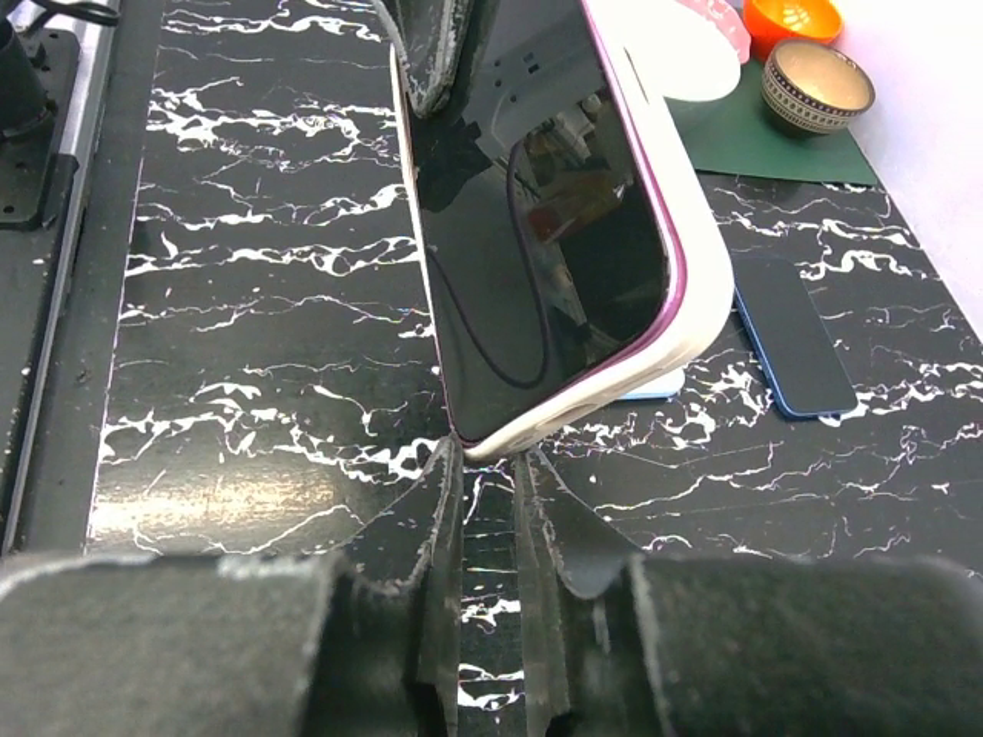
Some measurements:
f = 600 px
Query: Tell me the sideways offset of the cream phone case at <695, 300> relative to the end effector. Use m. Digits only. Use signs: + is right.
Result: 0.032
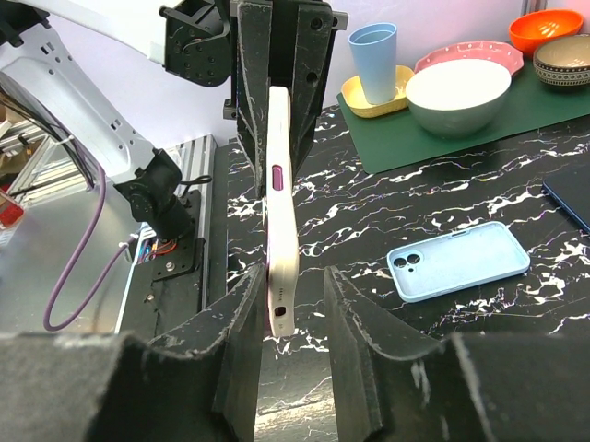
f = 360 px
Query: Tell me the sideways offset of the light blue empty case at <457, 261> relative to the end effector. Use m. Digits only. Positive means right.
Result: 0.195
